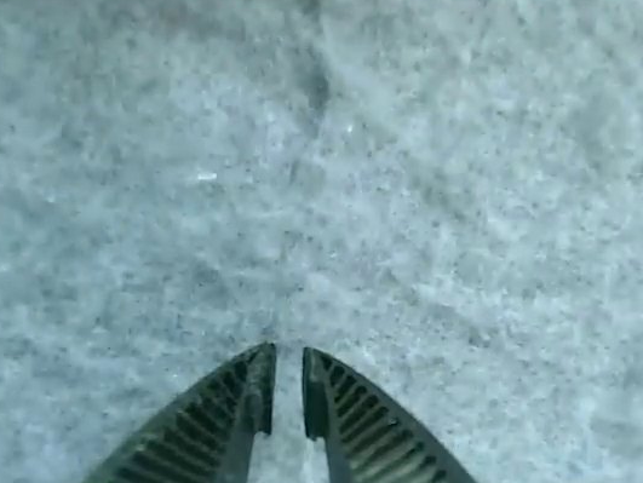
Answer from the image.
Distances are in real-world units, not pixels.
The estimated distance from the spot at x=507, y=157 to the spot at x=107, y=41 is 0.105 meters.
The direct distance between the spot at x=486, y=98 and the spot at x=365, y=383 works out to 0.082 meters.
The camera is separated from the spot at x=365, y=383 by 0.109 meters.
